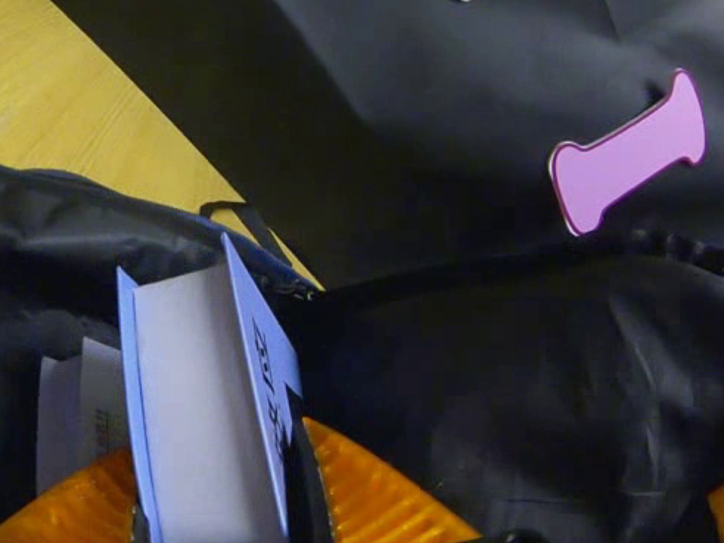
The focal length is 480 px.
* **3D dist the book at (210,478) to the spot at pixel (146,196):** 314 mm
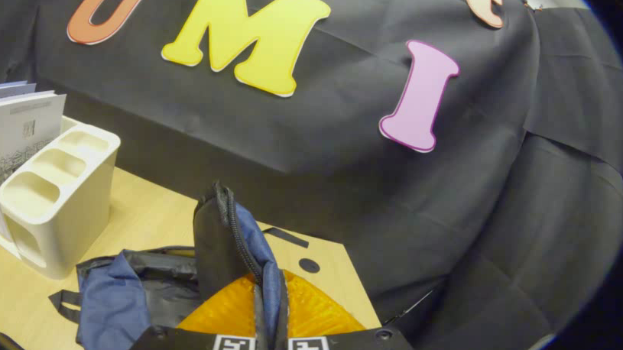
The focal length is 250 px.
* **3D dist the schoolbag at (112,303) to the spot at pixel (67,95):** 685 mm
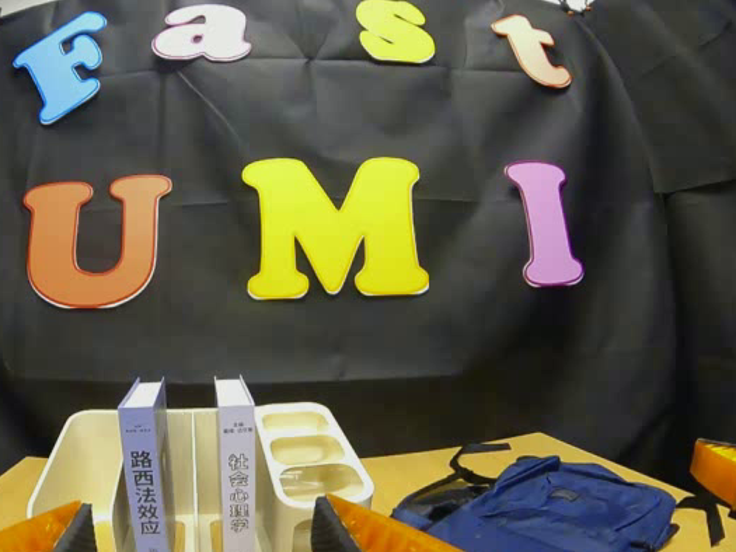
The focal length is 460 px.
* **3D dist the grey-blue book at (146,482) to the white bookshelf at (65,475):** 145 mm
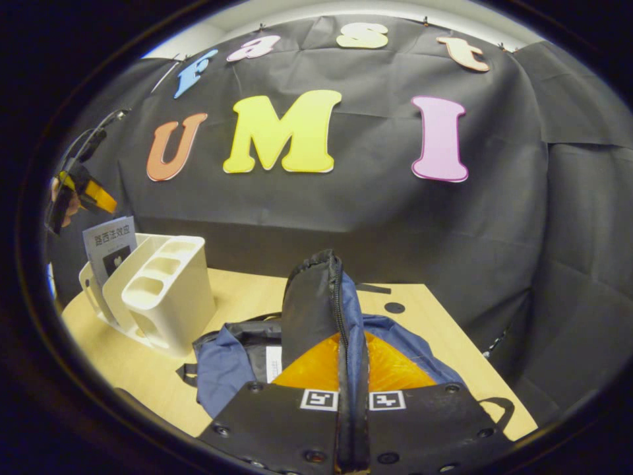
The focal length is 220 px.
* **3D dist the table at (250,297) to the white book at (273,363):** 270 mm
